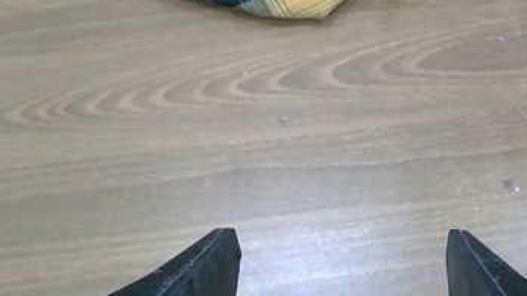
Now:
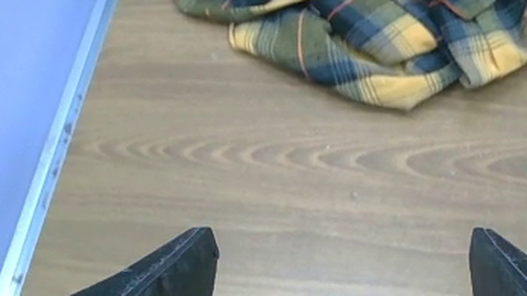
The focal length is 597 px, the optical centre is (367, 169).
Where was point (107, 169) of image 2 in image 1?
[4, 141]
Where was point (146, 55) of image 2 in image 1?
[16, 4]
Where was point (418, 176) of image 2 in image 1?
[347, 88]
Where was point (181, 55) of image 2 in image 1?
out of view
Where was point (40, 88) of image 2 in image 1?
out of view
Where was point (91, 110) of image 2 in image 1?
out of view
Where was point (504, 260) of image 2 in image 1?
on the gripper
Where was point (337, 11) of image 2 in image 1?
out of view
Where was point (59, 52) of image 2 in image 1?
out of view
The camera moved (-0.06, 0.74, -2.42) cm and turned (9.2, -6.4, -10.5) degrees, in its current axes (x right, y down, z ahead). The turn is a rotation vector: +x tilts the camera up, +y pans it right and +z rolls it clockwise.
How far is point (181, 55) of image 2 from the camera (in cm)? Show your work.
In image 1: out of view, so can't triangulate
Estimated depth ~ 47.6 cm
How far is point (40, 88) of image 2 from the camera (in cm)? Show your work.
In image 1: out of view, so can't triangulate
Estimated depth ~ 47.3 cm
